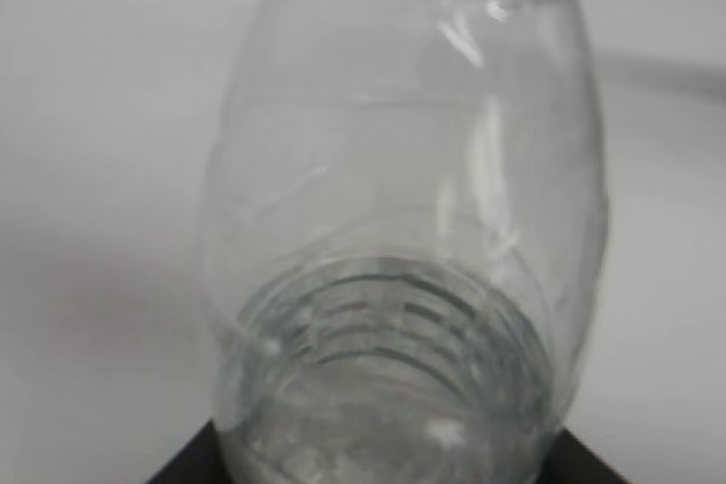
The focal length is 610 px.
1. Is my end effector aligned on the bottle inside 10 mm? (Y/N)
N.
2. How far ahead, along the approach direction, is the bottle from the gripper fingers?
143 mm.
